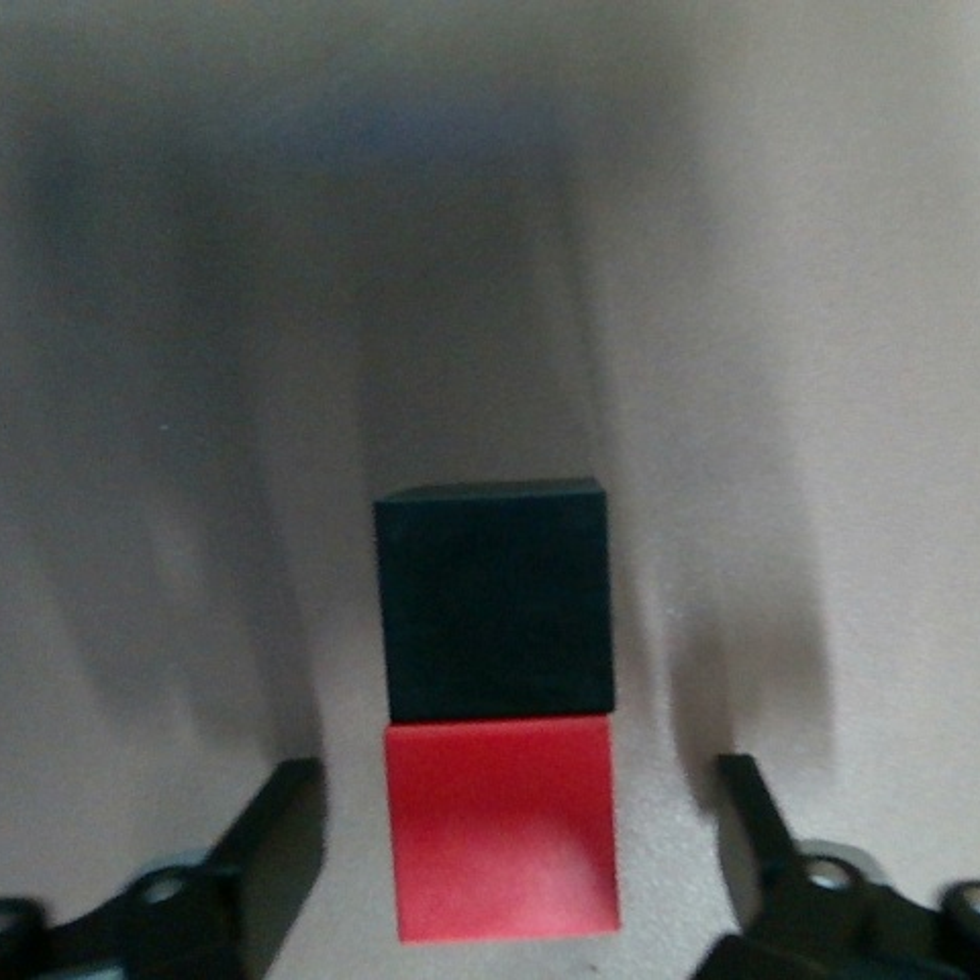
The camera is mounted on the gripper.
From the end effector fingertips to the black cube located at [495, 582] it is 6.9 centimetres.
